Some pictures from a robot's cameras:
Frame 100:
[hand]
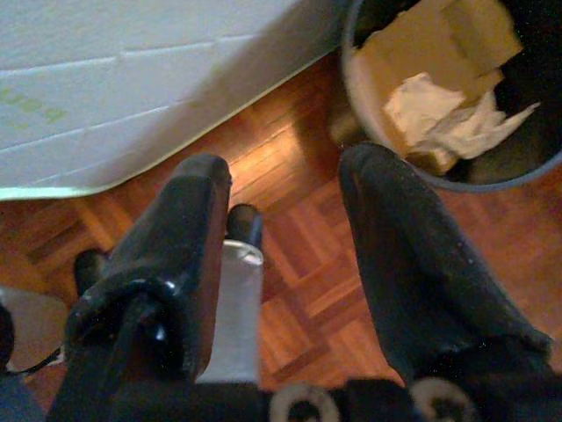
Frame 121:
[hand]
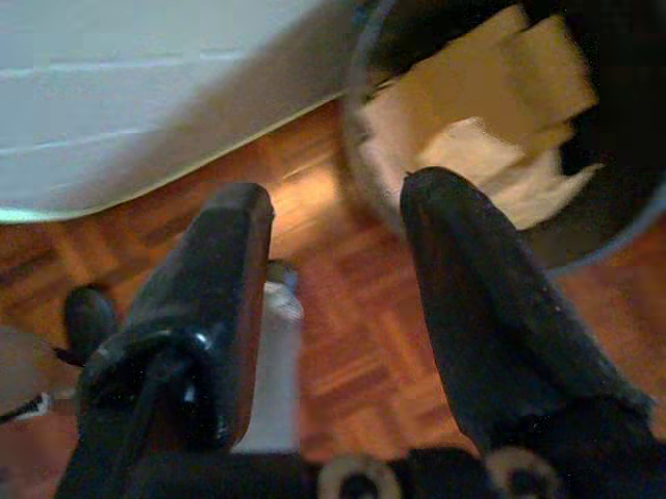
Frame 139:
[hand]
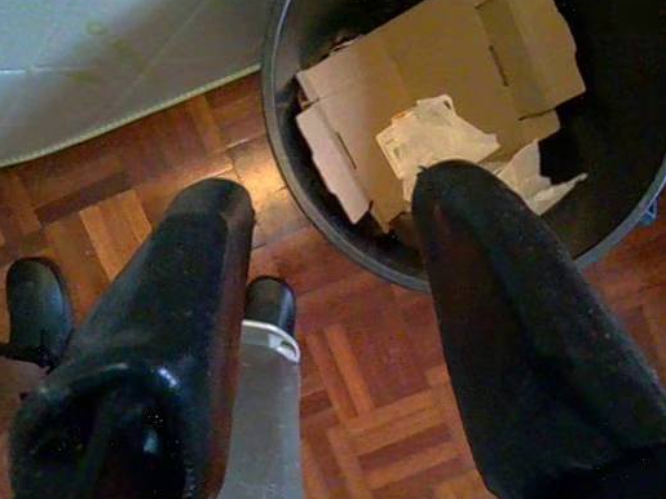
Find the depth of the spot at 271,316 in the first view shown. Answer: 27.0 inches, roughly.
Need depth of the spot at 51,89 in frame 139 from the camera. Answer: 17.5 inches, roughly.
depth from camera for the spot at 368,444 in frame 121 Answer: About 26.6 inches.
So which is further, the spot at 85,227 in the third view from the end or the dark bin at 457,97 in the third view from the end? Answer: Looks like the spot at 85,227 in the third view from the end.
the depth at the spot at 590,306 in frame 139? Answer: Looks like 2.4 inches.
